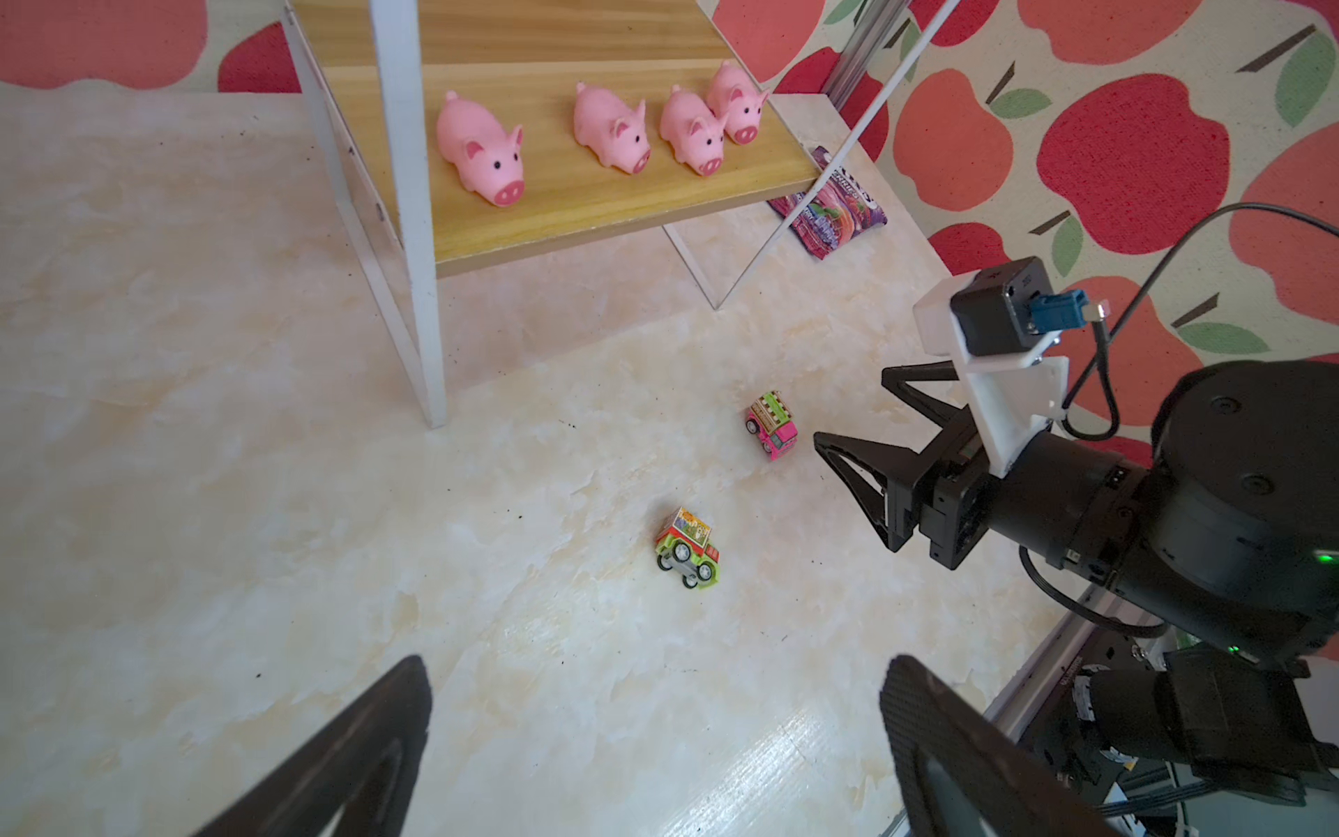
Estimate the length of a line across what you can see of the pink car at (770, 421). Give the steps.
Actual size ≈ 5.0 cm
Edges: (755, 401), (790, 449)
Apparent size = sqrt((790 - 755)^2 + (449 - 401)^2) = 59 px
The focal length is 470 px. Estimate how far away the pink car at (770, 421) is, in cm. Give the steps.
Distance = focal length * actual size / apparent size = 470 * 5.0 / 59 = 39.8 cm
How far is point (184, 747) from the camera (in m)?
0.238
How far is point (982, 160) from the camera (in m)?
0.645
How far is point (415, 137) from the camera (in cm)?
15.7
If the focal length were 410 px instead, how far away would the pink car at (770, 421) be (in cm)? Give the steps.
Distance = focal length * actual size / apparent size = 410 * 5.0 / 59 = 34.7 cm
